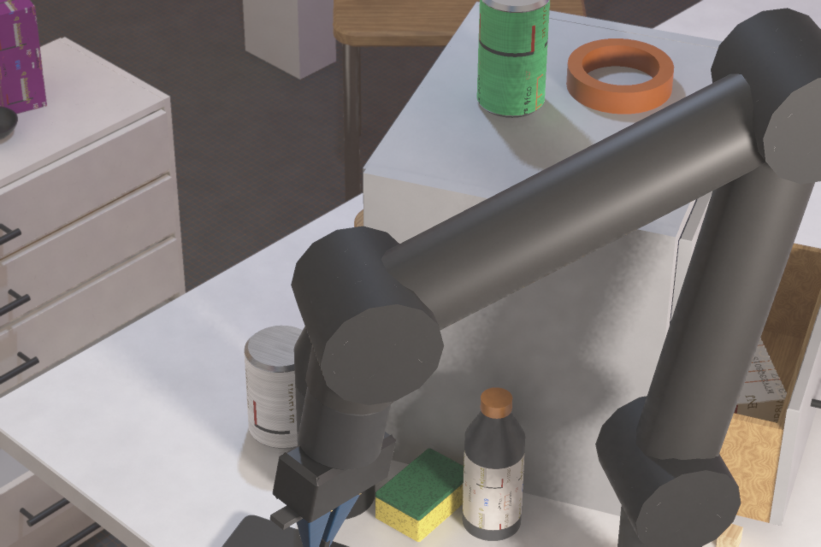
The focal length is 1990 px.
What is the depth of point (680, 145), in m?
1.49
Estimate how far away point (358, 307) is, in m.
1.47
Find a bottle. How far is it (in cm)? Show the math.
Location: (493, 469)
Edge pixels: (463, 463), (523, 465)
Size in pixels = √((523 - 463)² + (465 - 463)²) = 60 px
True size ≈ 5.7 cm
Depth = focal length · true size / size in pixels = 1990 · 5.7 / 60 = 189.1 cm
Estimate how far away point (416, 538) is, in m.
1.94
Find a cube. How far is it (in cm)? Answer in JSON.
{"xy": [730, 537], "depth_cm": 192.2}
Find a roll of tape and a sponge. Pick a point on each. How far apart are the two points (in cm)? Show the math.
Roll of tape: at (617, 93), depth ≈ 190.8 cm
Sponge: at (421, 495), depth ≈ 194.4 cm
Gap in the image plane ≈ 43.2 cm
Depth gap = 194.4 - 190.8 = 3.6 cm
Distance = √(gap in the image plane² + depth gap²) = √(43.2² + 3.6²) = 43.3 cm
